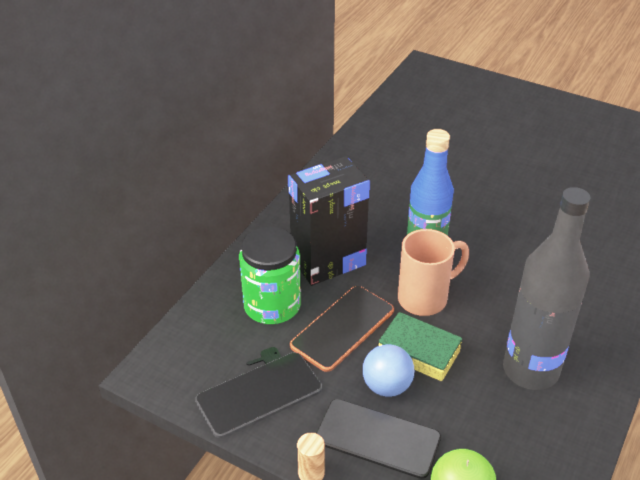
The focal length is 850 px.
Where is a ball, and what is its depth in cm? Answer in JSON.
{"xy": [388, 370], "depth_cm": 107.1}
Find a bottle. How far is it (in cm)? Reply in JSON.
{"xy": [549, 299], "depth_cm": 100.7}
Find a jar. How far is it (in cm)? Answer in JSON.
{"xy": [270, 275], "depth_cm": 113.5}
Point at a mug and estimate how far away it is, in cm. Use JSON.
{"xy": [428, 279], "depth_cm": 116.9}
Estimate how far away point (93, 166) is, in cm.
127.4
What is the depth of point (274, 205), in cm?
139.8
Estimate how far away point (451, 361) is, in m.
1.14
